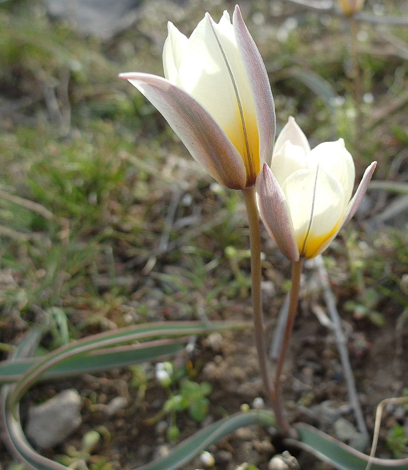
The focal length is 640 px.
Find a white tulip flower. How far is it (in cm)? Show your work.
Pixel: (215, 98)
Opposite edges: (171, 23), (247, 187)
Span in pixels = sqrt((247 - 171)^2 + (187 - 23)^2) = 181 px
Physical span ≈ 3.6 cm
Distance from the camera = focal length * physical span / span in pixels = 640 * 3.6 / 181 = 12.7 cm
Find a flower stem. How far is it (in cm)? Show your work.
Pixel: (257, 293)
Opposite edges: (247, 188), (277, 423)
Span in pixels = sqrt((277 - 247)^2 + (423 - 188)^2) = 237 px
Physical span ≈ 5.5 cm
Distance from the camera = focal length * physical span / span in pixels = 640 * 5.5 / 237 = 14.9 cm
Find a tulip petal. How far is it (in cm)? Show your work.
Pixel: (223, 86)
Opposite edges: (200, 21), (254, 182)
Span in pixels = sqrt((254 - 200)^2 + (182 - 21)^2) = 170 px
Physical span ≈ 3.4 cm
Distance from the camera = focal length * physical span / span in pixels = 640 * 3.4 / 170 = 12.8 cm
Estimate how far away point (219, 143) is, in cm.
12.7
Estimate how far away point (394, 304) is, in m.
0.216
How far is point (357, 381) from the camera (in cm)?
20.2
